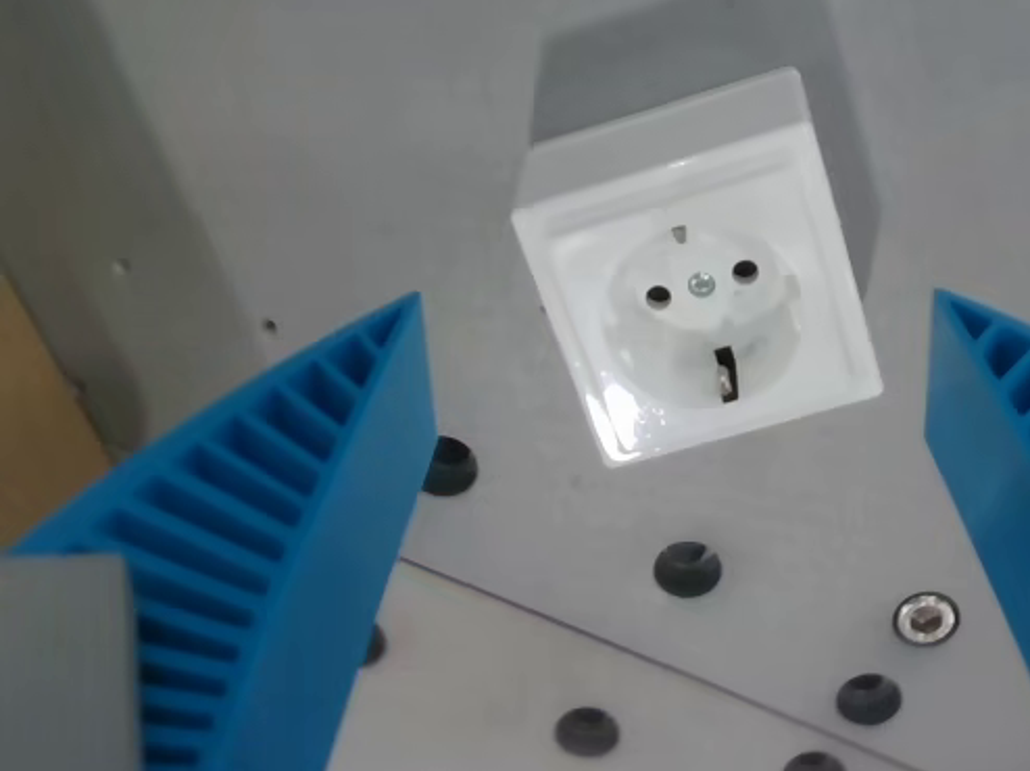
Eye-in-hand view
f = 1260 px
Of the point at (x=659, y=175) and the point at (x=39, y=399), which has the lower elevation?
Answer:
Of the point at (x=659, y=175) and the point at (x=39, y=399), the point at (x=39, y=399) is lower.
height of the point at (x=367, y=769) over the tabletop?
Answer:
The point at (x=367, y=769) is 0.0in above the tabletop.
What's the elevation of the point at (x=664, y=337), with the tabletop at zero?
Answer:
Measured up from the tabletop, the point at (x=664, y=337) is at 1.4in.
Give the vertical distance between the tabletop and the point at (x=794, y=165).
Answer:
Relative to the tabletop, the height of the point at (x=794, y=165) is 1.8in.
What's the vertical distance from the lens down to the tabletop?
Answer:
The camera is 11.0in above the tabletop.
